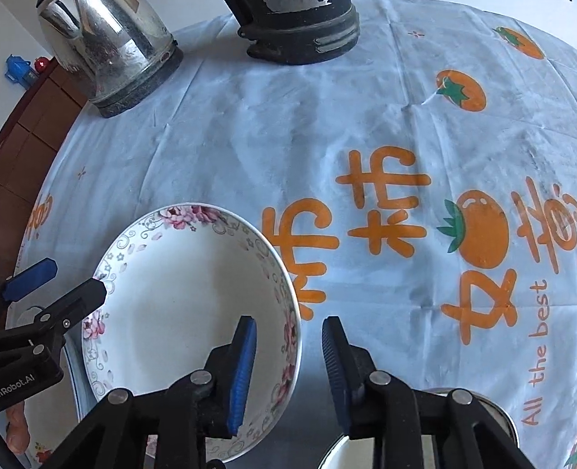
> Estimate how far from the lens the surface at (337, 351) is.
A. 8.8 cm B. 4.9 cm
A
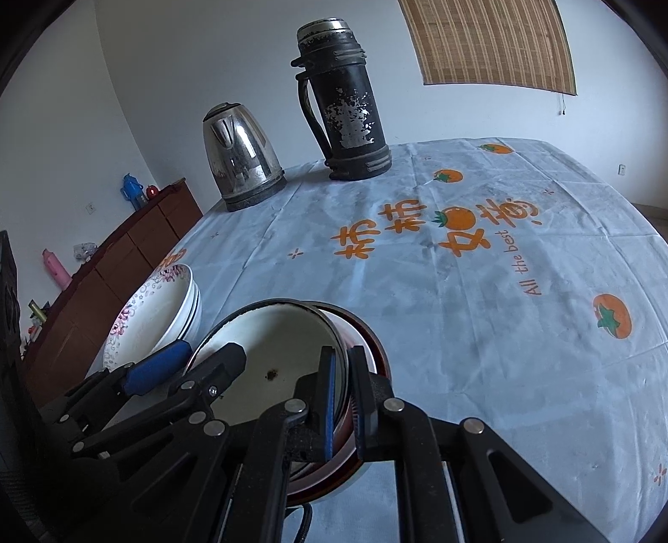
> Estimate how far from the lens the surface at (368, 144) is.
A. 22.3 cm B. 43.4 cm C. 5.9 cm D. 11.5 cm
B
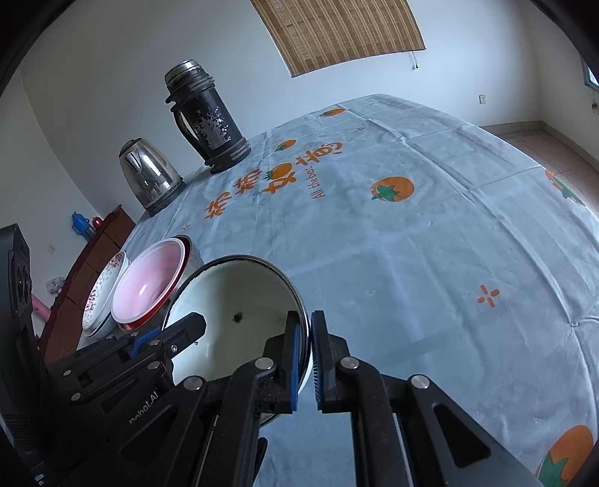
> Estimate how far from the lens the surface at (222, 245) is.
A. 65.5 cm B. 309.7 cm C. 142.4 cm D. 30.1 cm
D
